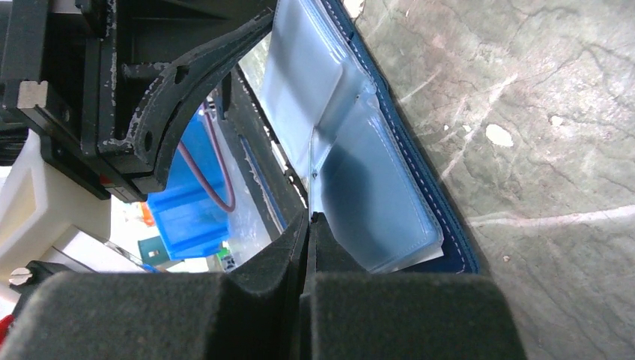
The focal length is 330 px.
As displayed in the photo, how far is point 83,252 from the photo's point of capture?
0.11m

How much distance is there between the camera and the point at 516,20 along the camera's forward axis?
0.08 metres

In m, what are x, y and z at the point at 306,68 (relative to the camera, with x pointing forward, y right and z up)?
(0.154, -0.008, 0.052)

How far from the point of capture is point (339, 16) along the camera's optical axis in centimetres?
13.5

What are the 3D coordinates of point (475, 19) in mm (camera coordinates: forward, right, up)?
(87, 41, 43)

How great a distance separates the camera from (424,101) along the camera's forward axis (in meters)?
0.11

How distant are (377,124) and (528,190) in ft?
0.19

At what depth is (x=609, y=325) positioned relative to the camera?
3.08 inches

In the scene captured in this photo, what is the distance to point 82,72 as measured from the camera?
0.418 feet

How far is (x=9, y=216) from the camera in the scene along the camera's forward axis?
102 mm

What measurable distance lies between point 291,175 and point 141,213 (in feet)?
2.05

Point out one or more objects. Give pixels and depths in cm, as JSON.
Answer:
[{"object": "blue bin", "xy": [180, 210], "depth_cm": 49.4}]

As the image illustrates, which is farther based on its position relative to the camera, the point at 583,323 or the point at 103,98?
the point at 103,98

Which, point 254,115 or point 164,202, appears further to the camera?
point 164,202

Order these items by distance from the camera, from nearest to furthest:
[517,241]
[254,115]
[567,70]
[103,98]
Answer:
1. [567,70]
2. [517,241]
3. [103,98]
4. [254,115]

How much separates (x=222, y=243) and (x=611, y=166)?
66.2 cm

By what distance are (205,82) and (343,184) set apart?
0.08 m

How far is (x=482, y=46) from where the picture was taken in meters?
0.09
